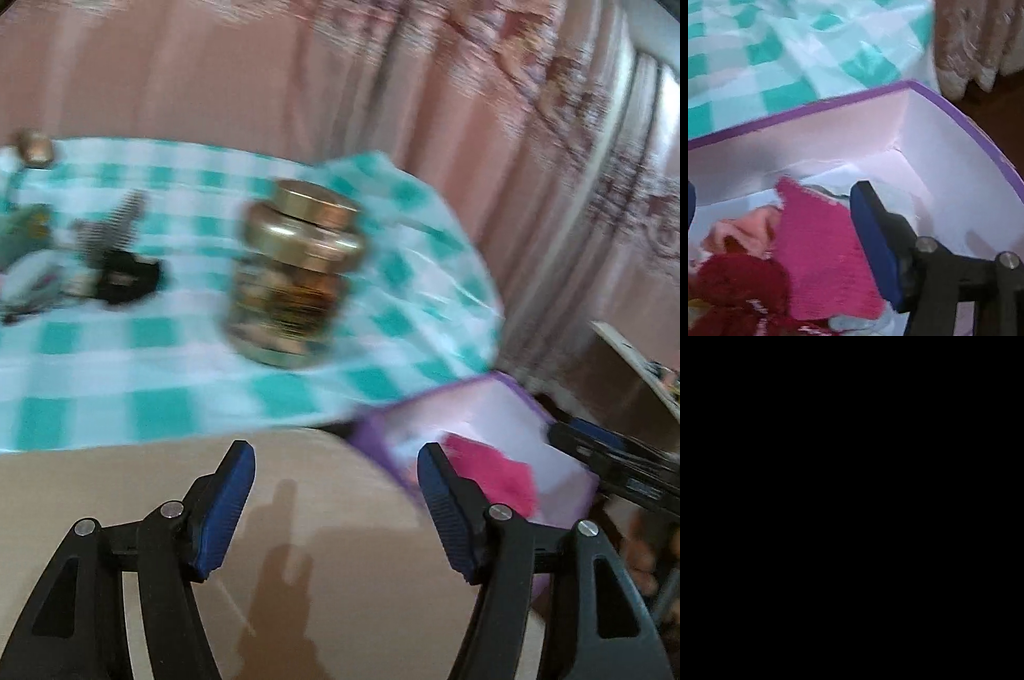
The distance between the lens and the purple-rimmed white box at [989, 142] is 28.0 centimetres.
The camera sees the spot at [794, 49] at a depth of 34.1 centimetres.
The camera is separated from the dark red plush toy at [739, 310] by 19.2 centimetres.
The distance from the camera to the pink knitted sock at [822, 261] is 23.3 centimetres.
Measured from the camera, the spot at [800, 221] is 25.5 centimetres away.
